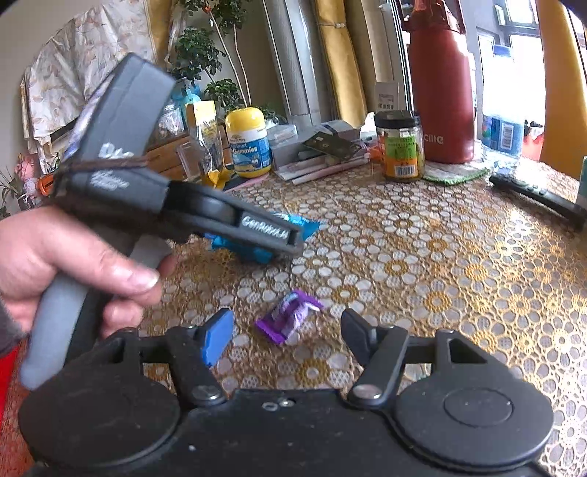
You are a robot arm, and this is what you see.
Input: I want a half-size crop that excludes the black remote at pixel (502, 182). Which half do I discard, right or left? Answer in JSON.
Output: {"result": "right"}
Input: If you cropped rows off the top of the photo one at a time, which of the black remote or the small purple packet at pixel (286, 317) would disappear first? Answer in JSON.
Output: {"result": "the black remote"}
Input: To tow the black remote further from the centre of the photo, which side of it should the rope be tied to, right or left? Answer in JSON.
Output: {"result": "right"}
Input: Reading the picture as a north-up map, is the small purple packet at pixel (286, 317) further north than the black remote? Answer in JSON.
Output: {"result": "no"}
